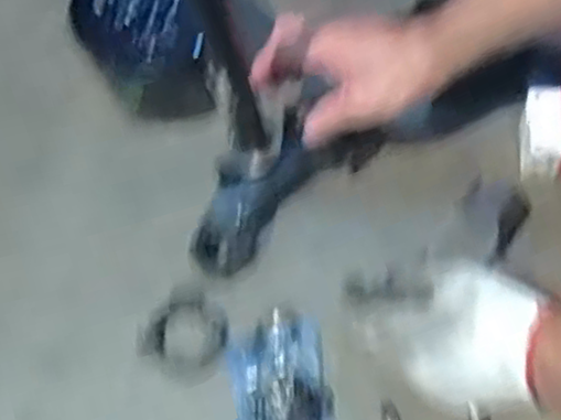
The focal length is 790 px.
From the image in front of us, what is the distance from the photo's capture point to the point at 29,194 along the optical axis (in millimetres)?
694

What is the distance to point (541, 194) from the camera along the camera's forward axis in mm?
629

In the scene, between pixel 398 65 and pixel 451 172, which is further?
pixel 451 172

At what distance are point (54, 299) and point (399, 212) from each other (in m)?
0.28

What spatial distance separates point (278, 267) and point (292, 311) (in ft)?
0.13

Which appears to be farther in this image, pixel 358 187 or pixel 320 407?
pixel 358 187

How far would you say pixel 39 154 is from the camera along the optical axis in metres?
0.71

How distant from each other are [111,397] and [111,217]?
151 mm

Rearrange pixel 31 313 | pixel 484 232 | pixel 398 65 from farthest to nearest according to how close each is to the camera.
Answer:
pixel 31 313 → pixel 484 232 → pixel 398 65

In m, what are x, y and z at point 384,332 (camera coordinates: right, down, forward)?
(0.067, 0.078, 0.501)

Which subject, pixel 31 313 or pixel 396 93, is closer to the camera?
pixel 396 93

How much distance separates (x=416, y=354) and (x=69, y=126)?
39.4 cm

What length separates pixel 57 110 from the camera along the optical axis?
0.73 metres

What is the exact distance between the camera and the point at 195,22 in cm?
67.9

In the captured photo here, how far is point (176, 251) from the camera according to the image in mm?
647

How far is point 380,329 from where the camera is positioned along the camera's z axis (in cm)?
50.3

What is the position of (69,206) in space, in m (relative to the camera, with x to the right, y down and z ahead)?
(-0.173, -0.003, 0.686)

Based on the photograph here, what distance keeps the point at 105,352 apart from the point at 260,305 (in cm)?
12.0

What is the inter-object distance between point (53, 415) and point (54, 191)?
18.9 centimetres

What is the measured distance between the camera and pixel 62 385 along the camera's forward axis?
613 mm

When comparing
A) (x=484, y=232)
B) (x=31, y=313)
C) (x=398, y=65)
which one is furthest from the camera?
(x=31, y=313)

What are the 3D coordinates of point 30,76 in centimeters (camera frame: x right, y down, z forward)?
(-22.4, -12.2, 74.6)

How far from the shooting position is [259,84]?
602 mm
